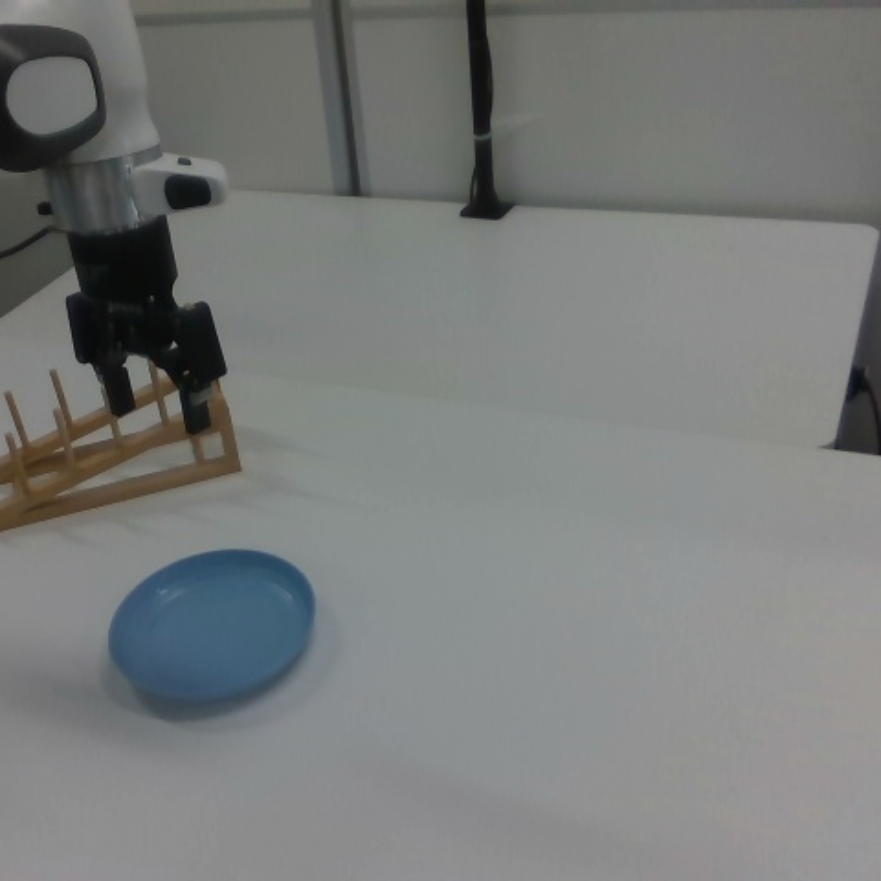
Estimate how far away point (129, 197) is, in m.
0.787
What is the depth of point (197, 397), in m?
0.849
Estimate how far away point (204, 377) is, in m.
0.827
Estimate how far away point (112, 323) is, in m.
0.857
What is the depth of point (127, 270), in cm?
81.1
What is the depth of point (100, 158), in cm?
77.7
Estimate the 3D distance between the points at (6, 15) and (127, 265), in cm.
18.6
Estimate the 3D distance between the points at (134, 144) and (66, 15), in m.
0.095
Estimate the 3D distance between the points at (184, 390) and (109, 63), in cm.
23.8
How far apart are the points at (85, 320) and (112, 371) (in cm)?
4.8
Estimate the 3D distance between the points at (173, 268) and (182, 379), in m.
0.083
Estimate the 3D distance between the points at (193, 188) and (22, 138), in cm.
13.9
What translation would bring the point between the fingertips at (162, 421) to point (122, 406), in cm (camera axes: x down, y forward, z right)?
-1.3, 2.2, -3.7
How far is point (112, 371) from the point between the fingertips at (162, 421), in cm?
5.9
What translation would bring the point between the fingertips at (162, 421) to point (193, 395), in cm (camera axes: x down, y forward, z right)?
-1.9, -5.3, 3.1
